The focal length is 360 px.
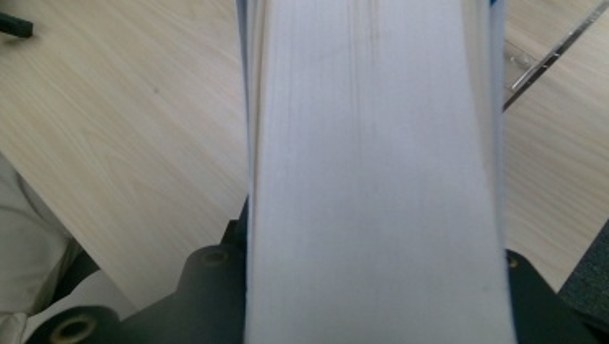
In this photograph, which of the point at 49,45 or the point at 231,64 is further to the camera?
the point at 49,45

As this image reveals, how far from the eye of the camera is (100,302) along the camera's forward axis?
0.427 meters

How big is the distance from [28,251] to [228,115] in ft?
1.054

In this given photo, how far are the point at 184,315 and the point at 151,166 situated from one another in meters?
0.307

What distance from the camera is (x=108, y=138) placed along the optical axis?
1.166ft

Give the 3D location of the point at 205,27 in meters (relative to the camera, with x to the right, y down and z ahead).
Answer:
(-0.108, -0.157, 0.389)

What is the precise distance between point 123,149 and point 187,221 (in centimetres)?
10.2

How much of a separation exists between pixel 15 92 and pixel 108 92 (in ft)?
0.348

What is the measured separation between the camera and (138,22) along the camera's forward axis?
15.74 inches

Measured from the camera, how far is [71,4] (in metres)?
0.417

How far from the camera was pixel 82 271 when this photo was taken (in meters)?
0.502

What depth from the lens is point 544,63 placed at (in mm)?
347

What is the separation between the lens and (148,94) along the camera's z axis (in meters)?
0.368

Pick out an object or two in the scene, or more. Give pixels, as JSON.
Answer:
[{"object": "page block", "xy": [375, 187]}]

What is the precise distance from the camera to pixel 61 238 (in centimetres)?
46.3

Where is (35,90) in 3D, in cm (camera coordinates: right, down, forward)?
(-29.0, -8.7, 38.1)

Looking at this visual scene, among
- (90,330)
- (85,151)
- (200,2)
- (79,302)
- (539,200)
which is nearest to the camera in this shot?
(90,330)

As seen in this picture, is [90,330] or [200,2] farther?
[200,2]
